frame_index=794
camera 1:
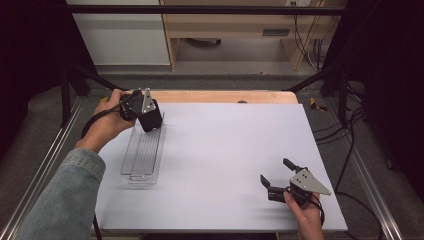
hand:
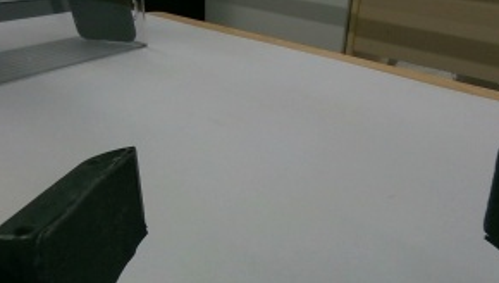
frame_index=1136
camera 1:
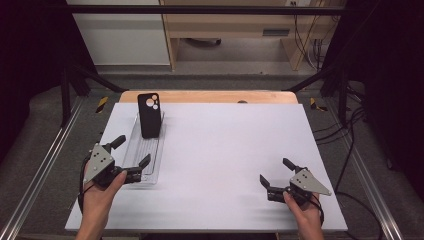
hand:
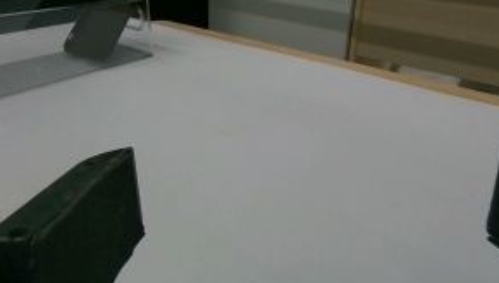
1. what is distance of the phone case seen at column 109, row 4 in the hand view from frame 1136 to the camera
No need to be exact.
Around 42 centimeters
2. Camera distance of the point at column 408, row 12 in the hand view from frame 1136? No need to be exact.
Around 132 centimeters
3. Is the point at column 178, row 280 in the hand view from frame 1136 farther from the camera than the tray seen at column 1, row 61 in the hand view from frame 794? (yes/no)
No
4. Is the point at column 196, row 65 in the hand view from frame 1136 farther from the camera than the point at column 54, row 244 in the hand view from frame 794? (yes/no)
Yes
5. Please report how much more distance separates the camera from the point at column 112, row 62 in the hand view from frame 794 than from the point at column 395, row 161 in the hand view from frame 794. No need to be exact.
Around 17 centimeters
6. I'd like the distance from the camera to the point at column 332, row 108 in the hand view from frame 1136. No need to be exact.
Around 35 centimeters
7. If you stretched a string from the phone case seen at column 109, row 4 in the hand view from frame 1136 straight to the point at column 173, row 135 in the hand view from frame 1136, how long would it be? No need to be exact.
Around 20 centimeters
